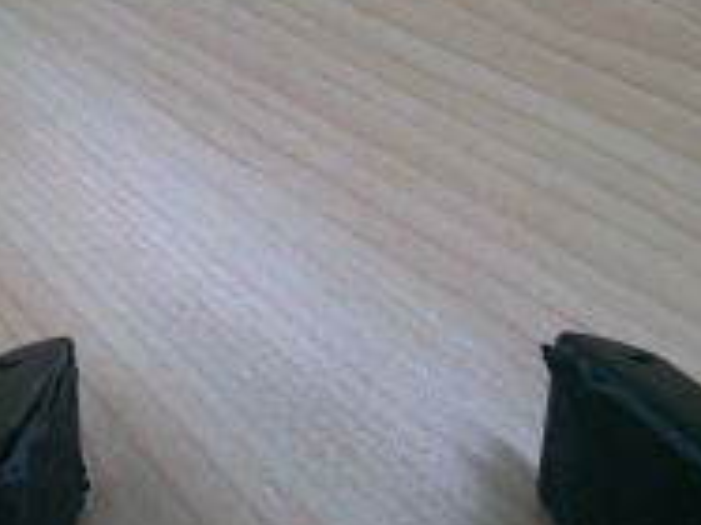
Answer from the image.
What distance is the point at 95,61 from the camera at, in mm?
Looks like 153 mm.
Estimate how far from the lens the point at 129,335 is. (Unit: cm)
I'd estimate 12.1 cm.
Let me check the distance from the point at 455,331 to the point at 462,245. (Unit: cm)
It comes to 1.6 cm.
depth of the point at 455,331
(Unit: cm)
Close to 12.7 cm.
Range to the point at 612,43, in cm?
It's about 16.9 cm away.
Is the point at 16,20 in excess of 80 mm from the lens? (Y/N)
Y
